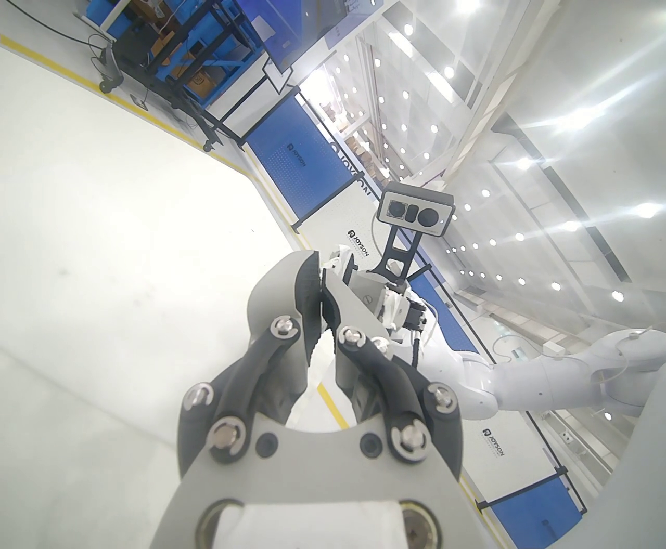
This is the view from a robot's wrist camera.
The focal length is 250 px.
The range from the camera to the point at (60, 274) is 0.20 m.
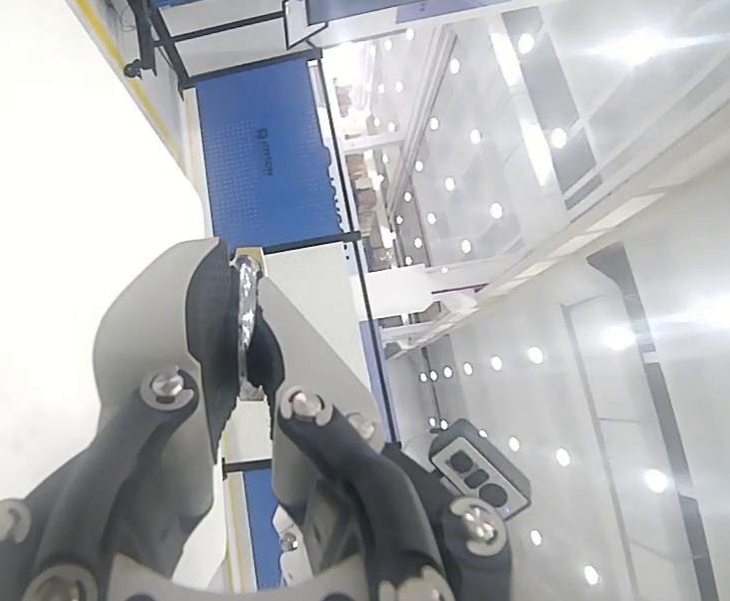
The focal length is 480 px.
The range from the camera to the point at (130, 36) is 2.54 m.
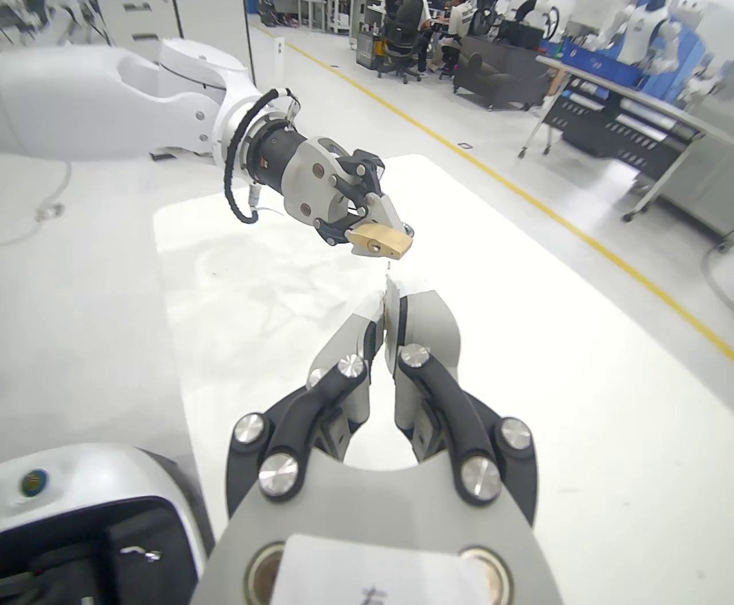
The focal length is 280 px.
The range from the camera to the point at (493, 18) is 3.10 m.
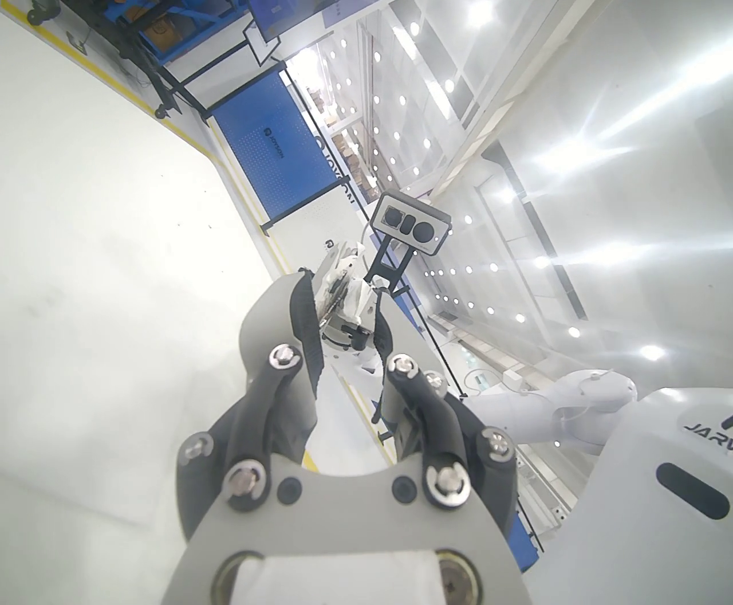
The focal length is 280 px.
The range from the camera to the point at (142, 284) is 0.30 m.
